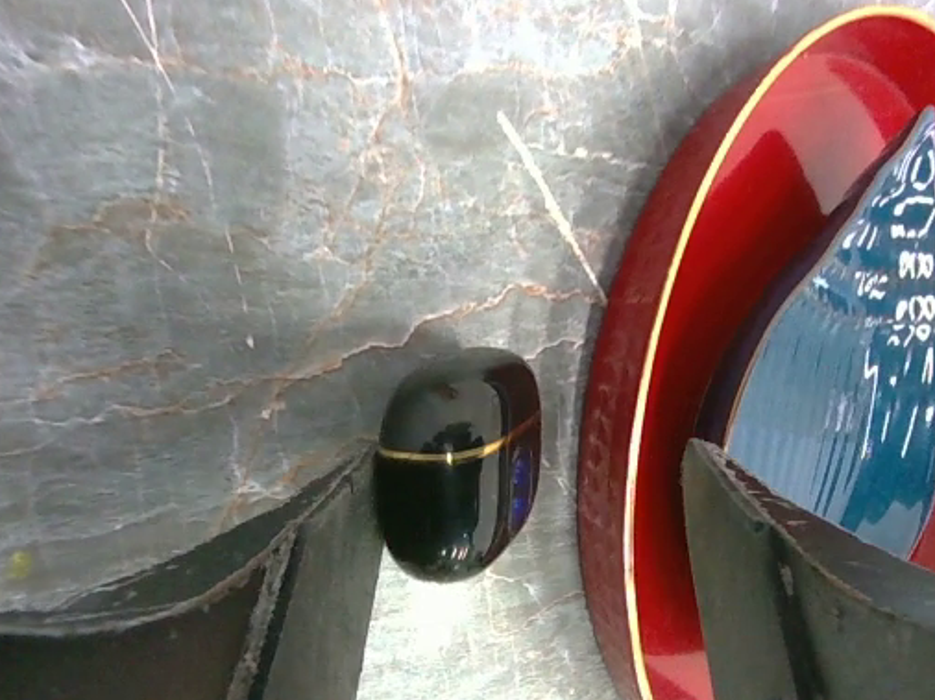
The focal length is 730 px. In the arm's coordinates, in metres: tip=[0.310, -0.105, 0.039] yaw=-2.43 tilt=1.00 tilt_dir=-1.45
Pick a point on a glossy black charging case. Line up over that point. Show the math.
Glossy black charging case: pixel (457, 462)
Where the gripper would land: (533, 461)
Error right in the image ≈ -0.022 m
Error up in the image ≈ 0.004 m
Image right, in the arm's axes = (cos(yaw), sin(yaw)) = (cos(-2.43), sin(-2.43)) = (-0.757, -0.653)
Image up, in the arm's axes = (-sin(yaw), cos(yaw)) = (0.653, -0.757)
Move = error right × image right + error up × image up = -0.022 × (-0.757, -0.653) + 0.004 × (0.653, -0.757) = (0.019, 0.011) m
New position = tip + move = (0.310, -0.105) + (0.019, 0.011) = (0.329, -0.094) m
Distance to move = √(0.019² + 0.011²) = 0.022 m
Lined up already (within 0.02 m)? 0.022 ≥ 0.02, so no
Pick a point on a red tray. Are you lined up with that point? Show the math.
Red tray: pixel (631, 481)
Where the gripper would land: (533, 461)
Error right in the image ≈ 0.036 m
Error up in the image ≈ -0.011 m
Image right, in the arm's axes = (cos(yaw), sin(yaw)) = (cos(-2.43), sin(-2.43)) = (-0.757, -0.653)
Image up, in the arm's axes = (-sin(yaw), cos(yaw)) = (0.653, -0.757)
Move = error right × image right + error up × image up = 0.036 × (-0.757, -0.653) + (-0.011) × (0.653, -0.757) = (-0.034, -0.015) m
New position = tip + move = (0.310, -0.105) + (-0.034, -0.015) = (0.276, -0.120) m
Distance to move = √((-0.034)² + (-0.015)²) = 0.037 m
Lined up (within 0.02 m)? 0.037 ≥ 0.02, so no
